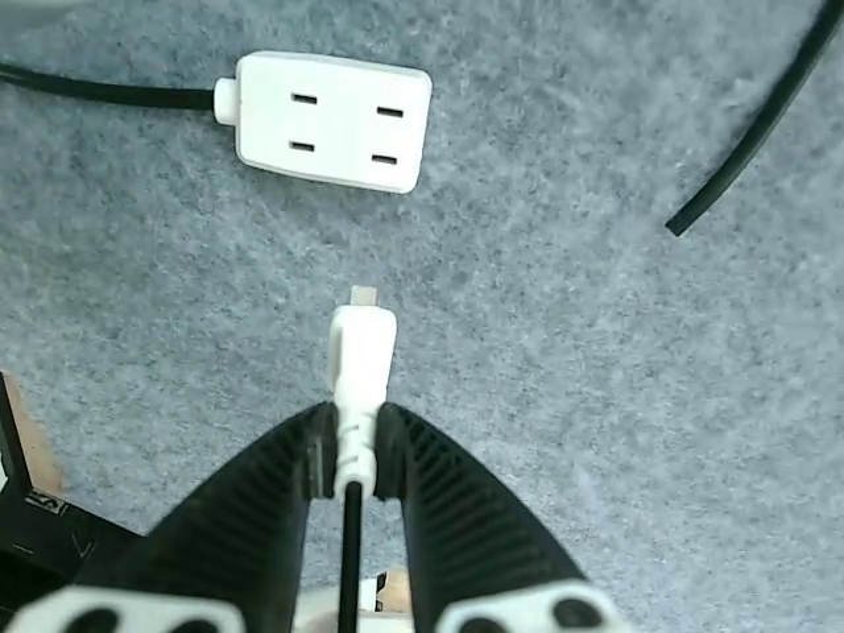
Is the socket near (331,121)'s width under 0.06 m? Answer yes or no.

Yes.

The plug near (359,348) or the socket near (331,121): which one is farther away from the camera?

The socket.

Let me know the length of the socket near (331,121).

Around 6.1 cm.

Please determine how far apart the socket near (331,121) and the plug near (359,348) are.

Around 6.9 cm.

